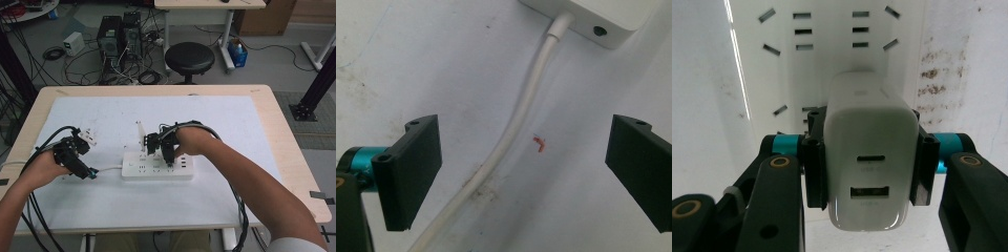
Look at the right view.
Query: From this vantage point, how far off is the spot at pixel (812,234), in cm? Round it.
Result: 19 cm
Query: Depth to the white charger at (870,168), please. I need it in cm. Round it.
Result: 8 cm
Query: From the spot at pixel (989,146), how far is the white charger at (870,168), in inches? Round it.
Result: 6 in
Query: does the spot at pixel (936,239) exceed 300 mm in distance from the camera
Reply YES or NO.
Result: NO
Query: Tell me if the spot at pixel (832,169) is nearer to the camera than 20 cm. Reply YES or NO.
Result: YES
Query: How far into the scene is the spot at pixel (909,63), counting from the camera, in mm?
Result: 111 mm
